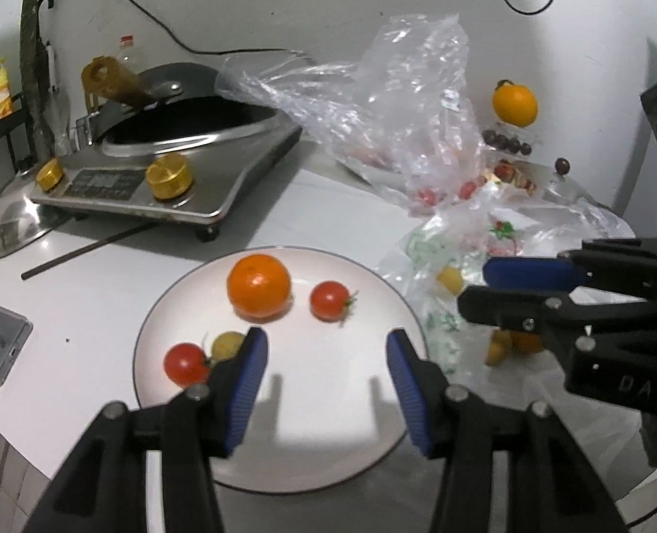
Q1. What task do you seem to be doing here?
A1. Sorting or moving small produce

Q2. the white table seen at [98, 298] or the yellow-orange fruit seen at [514, 103] nearer to camera
A2. the white table

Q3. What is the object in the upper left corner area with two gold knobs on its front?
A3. A toy-like stove with a pan

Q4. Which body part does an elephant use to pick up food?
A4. An elephant uses its trunk to pick up food.

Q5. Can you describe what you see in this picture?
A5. Black robot grippers with blue tips are around a white plate holding small red and orange produce on a white table, with clear plastic bags and a small stove with a pan behind it.

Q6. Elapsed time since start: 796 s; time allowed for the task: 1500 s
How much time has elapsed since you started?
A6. 796 seconds have elapsed since the start.

